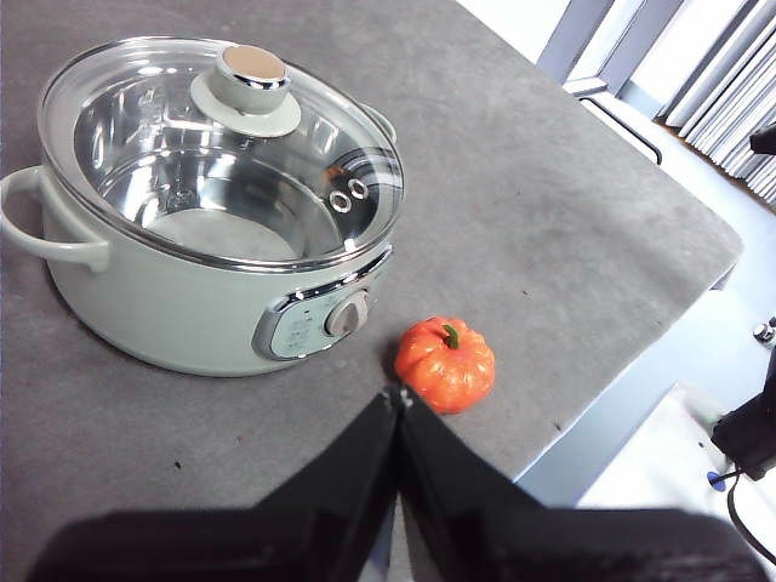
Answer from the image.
(1) Pulling the pot at (x=222, y=193) toward the side edge of the photo it's closest to: right or left?
Solution: left
(2) In top-left-origin pixel coordinates, is the y of the knob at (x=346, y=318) minus the y of the lid positive or negative?
Solution: positive
(3) If objects were handed over in order from the top of the image to the bottom, which of the lid or the knob would be handed over first?
Solution: the lid
(4) Relative to the lid, is the camera's pointing error a leftward one?
Solution: no
(5) To push the knob away from the lid, which side of the knob does my hand go on, left or right, from the camera's view?
Solution: left
(6) Is the pot at (x=222, y=193) most distant from the right or left edge of the photo?
Solution: right
